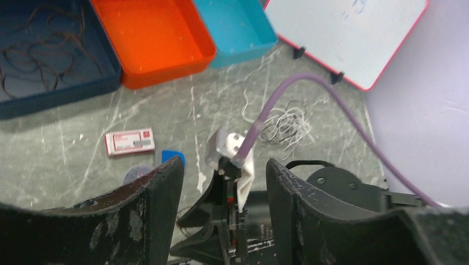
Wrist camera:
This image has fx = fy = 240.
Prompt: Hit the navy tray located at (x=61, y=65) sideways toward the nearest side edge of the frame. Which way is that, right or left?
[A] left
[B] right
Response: A

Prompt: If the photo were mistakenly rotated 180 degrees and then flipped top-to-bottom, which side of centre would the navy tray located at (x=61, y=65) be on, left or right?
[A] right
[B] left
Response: A

